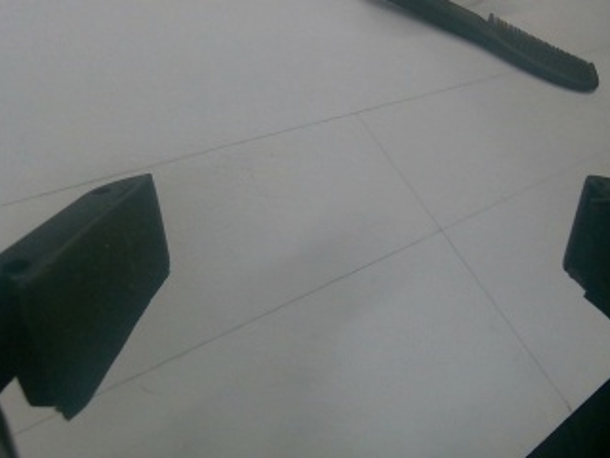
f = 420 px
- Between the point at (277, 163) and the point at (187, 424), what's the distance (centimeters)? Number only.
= 13.3
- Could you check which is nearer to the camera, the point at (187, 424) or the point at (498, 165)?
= point at (187, 424)
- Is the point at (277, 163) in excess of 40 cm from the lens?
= no
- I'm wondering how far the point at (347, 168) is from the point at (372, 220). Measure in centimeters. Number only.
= 3.5
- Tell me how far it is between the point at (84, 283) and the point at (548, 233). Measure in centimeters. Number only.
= 25.0
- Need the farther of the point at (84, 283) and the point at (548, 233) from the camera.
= point at (548, 233)
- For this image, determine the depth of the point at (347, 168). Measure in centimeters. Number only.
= 23.5
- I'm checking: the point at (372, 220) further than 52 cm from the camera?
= no
